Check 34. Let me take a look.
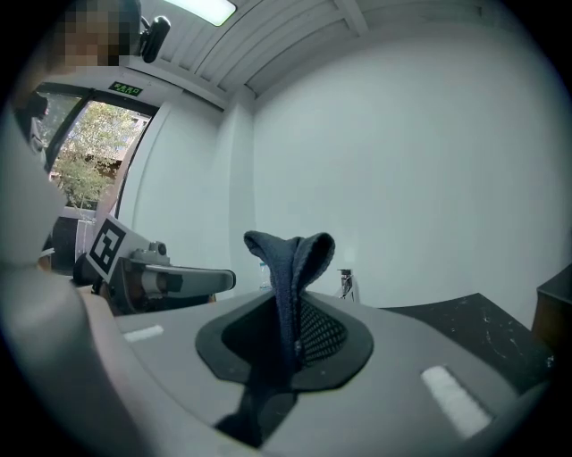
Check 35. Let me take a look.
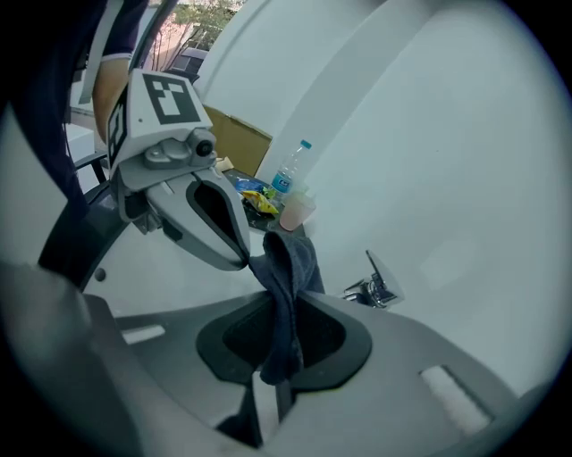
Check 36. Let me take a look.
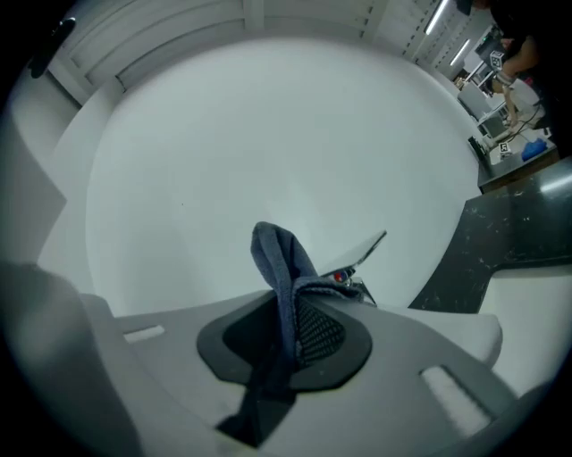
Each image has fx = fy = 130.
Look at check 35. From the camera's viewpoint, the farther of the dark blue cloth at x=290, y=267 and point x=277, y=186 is point x=277, y=186.
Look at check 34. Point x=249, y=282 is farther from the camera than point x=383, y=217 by 26.3 centimeters.
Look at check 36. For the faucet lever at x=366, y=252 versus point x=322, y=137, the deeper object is point x=322, y=137.
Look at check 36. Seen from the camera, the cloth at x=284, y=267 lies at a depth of 10.0 centimeters.
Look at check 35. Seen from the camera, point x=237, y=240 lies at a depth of 12.6 centimeters.
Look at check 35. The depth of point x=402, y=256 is 18.1 centimeters.
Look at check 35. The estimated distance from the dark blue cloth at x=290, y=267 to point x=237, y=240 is 5.9 centimeters.
